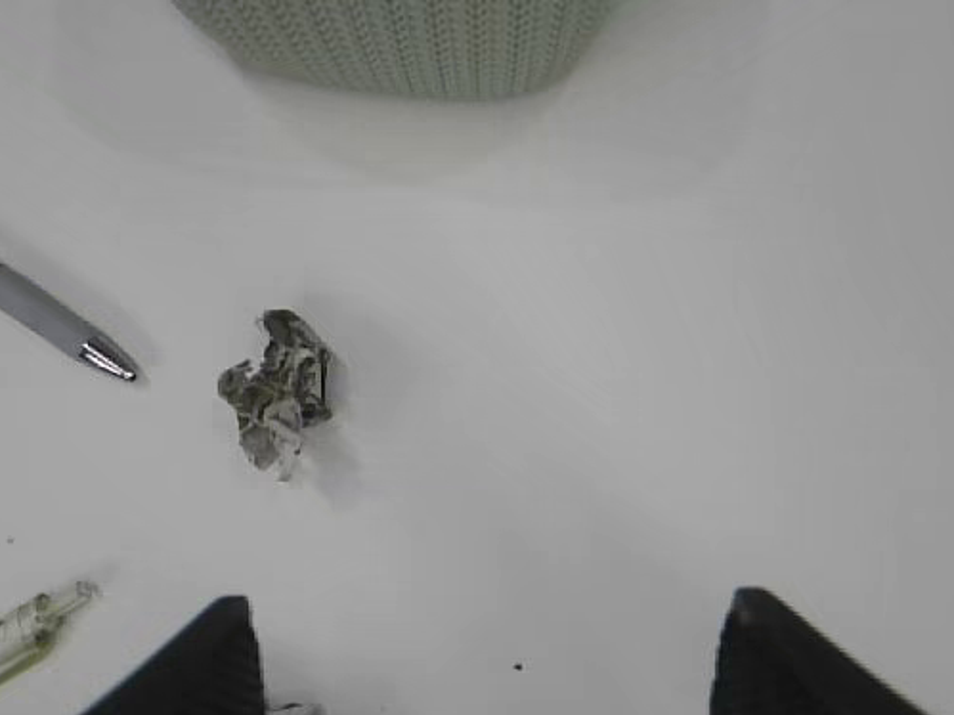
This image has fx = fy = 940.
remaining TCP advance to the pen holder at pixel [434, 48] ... 176 mm.
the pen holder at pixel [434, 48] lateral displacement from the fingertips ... Left 9 mm.
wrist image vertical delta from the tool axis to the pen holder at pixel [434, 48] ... Up 60 mm.
